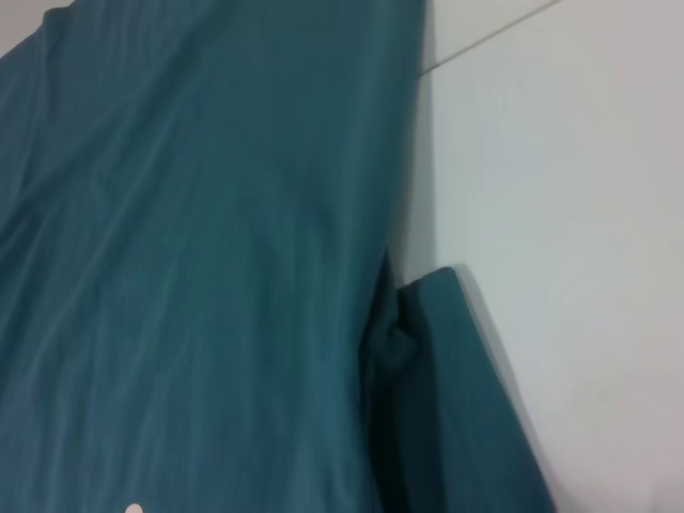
Between point (x=517, y=329) and point (x=200, y=299), the one that lies farther from the camera is point (x=200, y=299).
Point (x=430, y=366) has a depth from the camera of 24.2 centimeters.
Point (x=100, y=122) has a depth from the camera of 45.3 centimeters.
